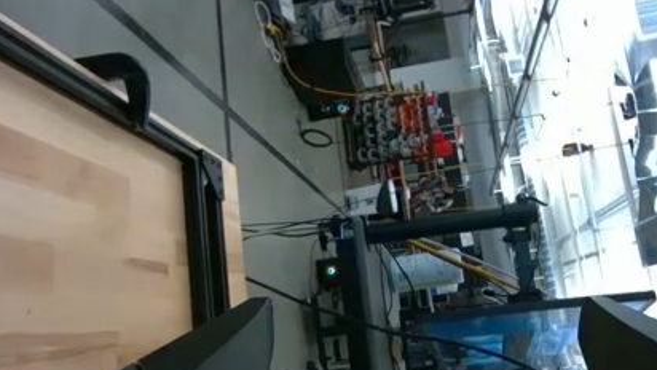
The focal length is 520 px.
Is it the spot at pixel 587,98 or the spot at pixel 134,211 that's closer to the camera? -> spot at pixel 134,211
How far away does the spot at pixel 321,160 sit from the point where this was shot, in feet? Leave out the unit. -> 17.7
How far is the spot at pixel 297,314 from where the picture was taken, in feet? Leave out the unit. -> 12.1
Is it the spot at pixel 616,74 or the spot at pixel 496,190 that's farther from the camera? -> spot at pixel 496,190
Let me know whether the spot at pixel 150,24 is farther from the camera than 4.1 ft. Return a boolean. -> true
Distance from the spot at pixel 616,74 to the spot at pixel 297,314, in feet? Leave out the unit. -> 9.4
